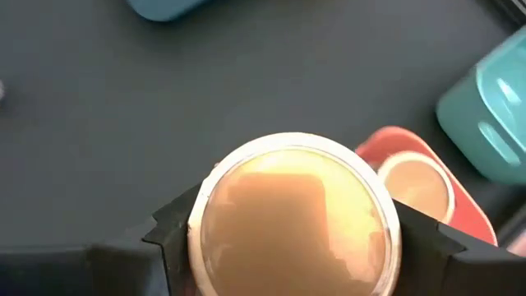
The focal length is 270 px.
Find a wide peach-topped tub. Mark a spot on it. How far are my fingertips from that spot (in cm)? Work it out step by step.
Where the fingertips would meet: at (290, 194), depth ≈ 10.9 cm
Wide peach-topped tub: at (293, 221), depth ≈ 7.3 cm
Ahead = object depth - fingertip depth = 7.3 - 10.9 = -3.6 cm
Right of the fingertips ≈ -0.3 cm
Down from the fingertips ≈ 0.1 cm
Straight-line distance = sqrt(ahead^2 + right^2 + down^2) = sqrt((-3.6)^2 + (-0.3)^2 + 0.1^2) = 3.6 cm
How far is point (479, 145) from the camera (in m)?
0.271
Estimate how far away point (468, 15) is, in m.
0.373
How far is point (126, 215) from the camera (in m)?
0.279
